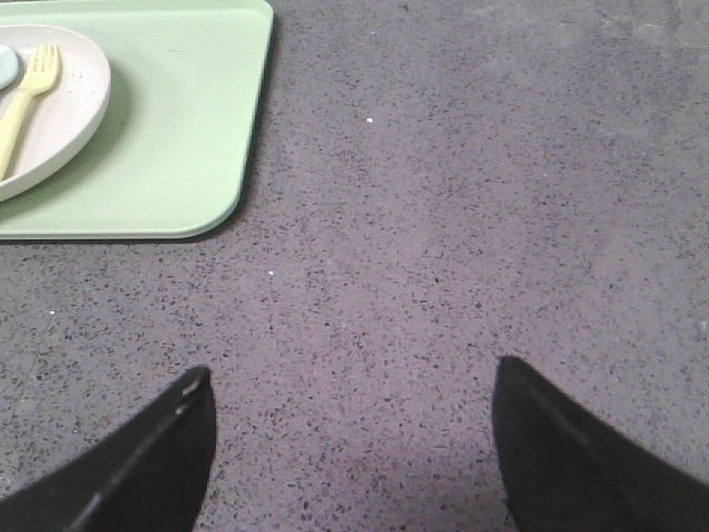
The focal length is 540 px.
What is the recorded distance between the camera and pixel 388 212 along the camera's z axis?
0.34m

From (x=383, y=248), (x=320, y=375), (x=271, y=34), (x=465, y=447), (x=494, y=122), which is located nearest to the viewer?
(x=465, y=447)

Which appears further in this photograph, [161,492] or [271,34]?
[271,34]

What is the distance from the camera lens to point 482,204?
337 mm

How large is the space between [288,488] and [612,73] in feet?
1.19

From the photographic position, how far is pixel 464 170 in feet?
1.17

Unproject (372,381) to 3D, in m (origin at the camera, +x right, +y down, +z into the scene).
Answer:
(0.011, 0.064, 0.271)

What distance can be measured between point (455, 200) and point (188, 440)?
0.27 metres

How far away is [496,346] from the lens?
27.9cm

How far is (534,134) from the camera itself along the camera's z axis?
0.37 meters

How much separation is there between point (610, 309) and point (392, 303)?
0.11 meters

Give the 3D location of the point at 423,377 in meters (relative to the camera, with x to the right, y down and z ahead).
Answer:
(0.036, 0.062, 0.271)

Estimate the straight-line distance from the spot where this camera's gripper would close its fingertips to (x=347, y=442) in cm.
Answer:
14.8

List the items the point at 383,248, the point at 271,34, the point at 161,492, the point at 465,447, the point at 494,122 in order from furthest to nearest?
the point at 271,34
the point at 494,122
the point at 383,248
the point at 465,447
the point at 161,492

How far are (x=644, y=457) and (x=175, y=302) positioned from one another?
0.27 metres

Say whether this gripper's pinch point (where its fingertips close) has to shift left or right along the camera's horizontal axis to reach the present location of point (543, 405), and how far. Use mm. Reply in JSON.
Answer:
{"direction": "right", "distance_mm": 29}

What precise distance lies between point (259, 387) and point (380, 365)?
61 mm

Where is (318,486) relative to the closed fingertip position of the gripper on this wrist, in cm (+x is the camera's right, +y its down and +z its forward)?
(-1.7, 7.1, 12.7)

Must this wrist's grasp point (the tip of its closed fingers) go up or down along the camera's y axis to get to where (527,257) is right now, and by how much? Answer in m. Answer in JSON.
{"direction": "up", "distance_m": 0.029}

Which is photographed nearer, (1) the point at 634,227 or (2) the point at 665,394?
(2) the point at 665,394

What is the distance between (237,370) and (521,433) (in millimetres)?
202

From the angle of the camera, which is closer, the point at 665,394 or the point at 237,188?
the point at 665,394

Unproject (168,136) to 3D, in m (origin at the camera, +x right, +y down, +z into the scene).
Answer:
(-0.128, -0.082, 0.386)

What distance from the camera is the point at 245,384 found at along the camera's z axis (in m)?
0.27

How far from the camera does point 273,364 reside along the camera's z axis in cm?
27.9

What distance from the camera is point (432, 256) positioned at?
1.034 feet

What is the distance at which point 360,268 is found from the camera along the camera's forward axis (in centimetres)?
31.2
